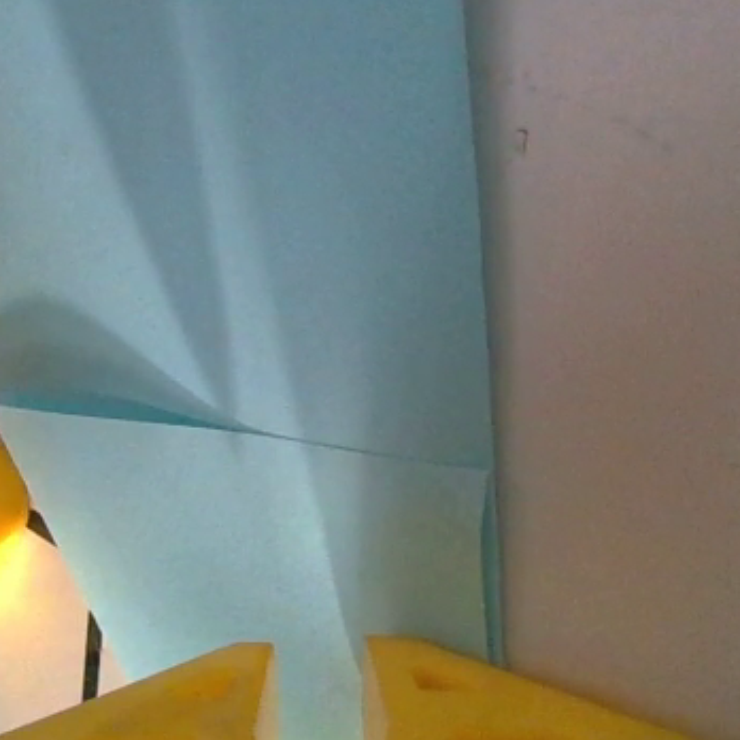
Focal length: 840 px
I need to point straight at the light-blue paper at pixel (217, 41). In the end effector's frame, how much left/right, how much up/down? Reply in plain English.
Move 1.3 cm left and 6.3 cm up.

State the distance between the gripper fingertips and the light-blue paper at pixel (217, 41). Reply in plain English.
My estimate: 7.9 cm.

